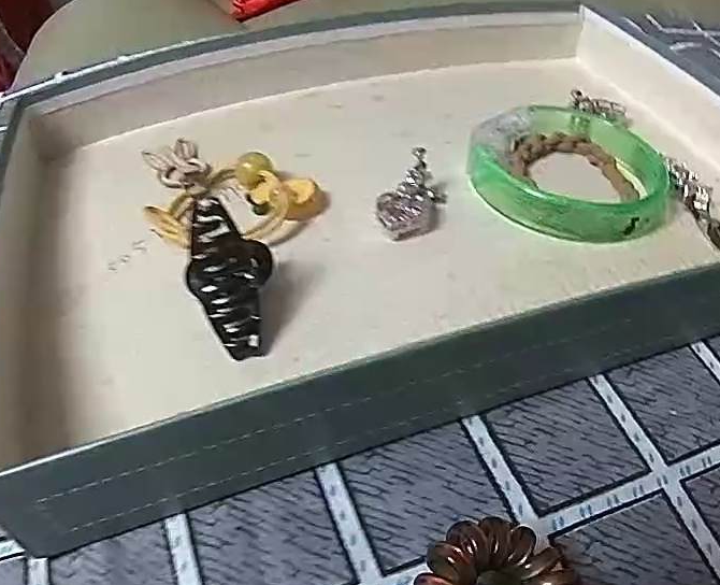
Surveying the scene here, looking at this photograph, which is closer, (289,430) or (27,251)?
(289,430)

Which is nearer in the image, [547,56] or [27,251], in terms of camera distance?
[27,251]

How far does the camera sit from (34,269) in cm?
21.5

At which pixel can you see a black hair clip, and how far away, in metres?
[227,276], 0.179 metres

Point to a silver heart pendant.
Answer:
[409,207]

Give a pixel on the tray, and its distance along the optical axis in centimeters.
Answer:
(393,405), 15.0 centimeters

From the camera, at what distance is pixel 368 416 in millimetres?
150

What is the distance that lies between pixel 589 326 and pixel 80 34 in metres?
0.638

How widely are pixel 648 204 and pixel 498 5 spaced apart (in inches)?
6.60

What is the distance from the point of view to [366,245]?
21.5 cm

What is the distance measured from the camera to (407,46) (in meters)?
0.316

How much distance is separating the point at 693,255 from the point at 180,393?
17.5 cm

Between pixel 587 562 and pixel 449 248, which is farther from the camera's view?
pixel 449 248

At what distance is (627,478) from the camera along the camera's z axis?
15.0cm

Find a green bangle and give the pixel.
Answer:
[571, 190]

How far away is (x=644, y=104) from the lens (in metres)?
0.303

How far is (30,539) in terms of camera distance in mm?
133

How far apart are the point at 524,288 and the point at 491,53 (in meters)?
0.185

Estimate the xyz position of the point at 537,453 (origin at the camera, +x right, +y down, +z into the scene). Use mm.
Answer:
(44, 39, 157)

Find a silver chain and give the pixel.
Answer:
(700, 207)

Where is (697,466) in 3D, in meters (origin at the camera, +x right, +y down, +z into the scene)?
(0.087, 0.042, 0.151)

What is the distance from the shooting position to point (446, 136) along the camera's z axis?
27.0 centimetres
